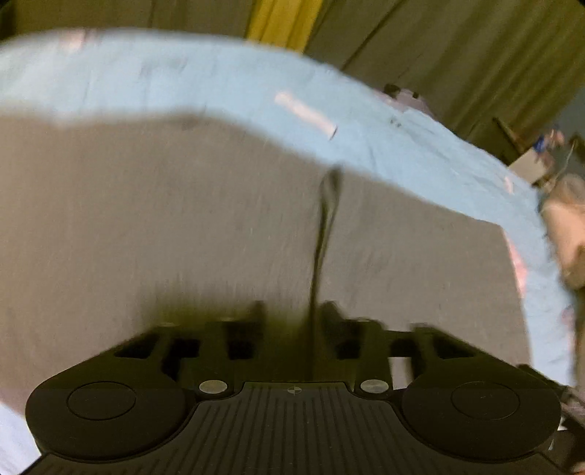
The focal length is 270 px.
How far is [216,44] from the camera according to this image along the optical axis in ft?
1.026

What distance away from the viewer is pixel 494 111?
3.362ft

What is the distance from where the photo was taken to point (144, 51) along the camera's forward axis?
256 millimetres

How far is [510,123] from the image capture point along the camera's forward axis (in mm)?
1050

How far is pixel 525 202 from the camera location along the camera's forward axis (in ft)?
1.586

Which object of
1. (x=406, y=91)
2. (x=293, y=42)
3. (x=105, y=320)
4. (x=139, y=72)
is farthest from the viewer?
(x=406, y=91)

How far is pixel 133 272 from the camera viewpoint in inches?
5.45

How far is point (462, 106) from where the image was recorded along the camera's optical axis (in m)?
1.054

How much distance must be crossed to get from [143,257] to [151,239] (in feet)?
0.042

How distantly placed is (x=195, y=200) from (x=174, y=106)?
0.447 ft

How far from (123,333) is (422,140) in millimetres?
462

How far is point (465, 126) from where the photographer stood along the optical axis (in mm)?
1148

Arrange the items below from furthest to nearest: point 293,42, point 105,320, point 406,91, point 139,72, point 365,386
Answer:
point 406,91
point 293,42
point 139,72
point 105,320
point 365,386

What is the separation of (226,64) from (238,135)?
0.179 metres

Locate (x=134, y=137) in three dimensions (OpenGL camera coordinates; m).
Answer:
(-0.119, 0.080, -0.166)

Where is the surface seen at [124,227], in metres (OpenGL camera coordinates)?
(-0.105, 0.011, -0.144)

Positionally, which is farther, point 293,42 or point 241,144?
point 293,42

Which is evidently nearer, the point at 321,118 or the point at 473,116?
the point at 321,118

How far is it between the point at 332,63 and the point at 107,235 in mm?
1162

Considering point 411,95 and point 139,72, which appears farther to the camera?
point 411,95

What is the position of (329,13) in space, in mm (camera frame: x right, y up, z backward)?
(134, 901, -770)

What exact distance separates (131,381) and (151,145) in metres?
0.170

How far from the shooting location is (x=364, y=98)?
0.385 m
